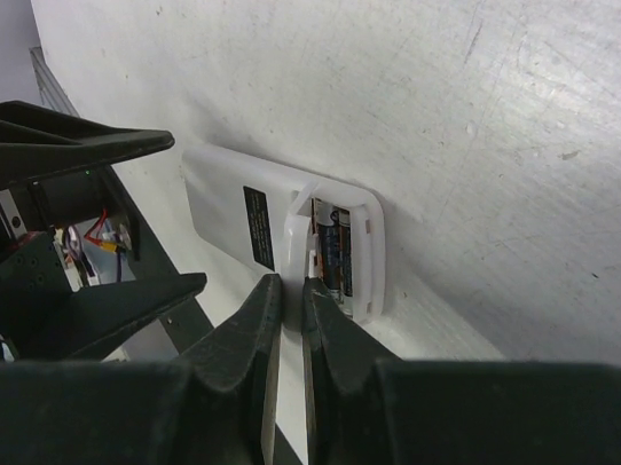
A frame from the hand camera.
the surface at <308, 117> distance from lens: 6.9 inches
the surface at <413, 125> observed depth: 5.3 inches
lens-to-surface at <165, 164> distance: 13.1 inches
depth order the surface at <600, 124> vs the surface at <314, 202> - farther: the surface at <314, 202>
